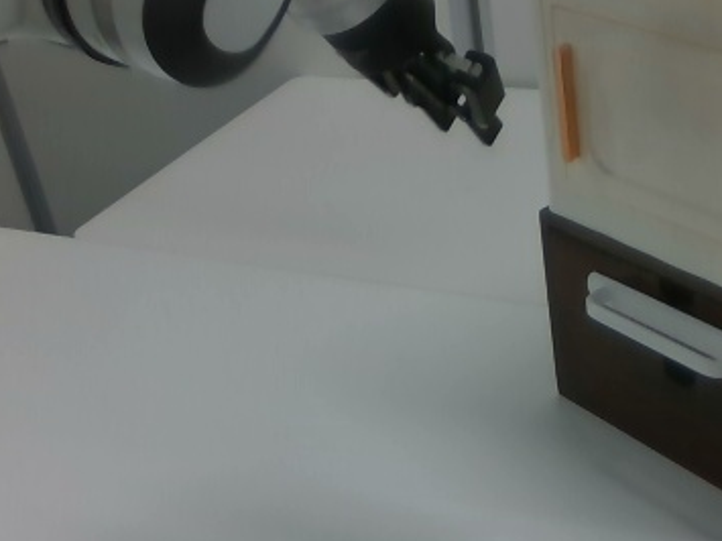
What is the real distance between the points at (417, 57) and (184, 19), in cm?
21.2
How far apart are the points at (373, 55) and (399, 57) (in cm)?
1.8
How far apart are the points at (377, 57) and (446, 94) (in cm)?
7.5
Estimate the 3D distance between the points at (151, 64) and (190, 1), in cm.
5.0
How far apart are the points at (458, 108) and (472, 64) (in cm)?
5.6
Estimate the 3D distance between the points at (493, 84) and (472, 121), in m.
0.046
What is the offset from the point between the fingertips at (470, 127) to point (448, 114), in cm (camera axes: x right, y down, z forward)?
-1.7, -1.1, 0.7
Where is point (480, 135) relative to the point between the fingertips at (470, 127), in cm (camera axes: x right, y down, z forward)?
0.7, 1.2, -3.0
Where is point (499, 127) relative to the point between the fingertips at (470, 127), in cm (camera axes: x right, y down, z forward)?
2.1, 0.5, -2.8
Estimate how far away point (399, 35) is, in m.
0.812
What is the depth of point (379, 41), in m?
0.810
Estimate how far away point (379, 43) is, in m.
0.811
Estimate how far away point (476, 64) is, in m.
0.838
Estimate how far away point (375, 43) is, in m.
0.810
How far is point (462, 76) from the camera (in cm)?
84.9
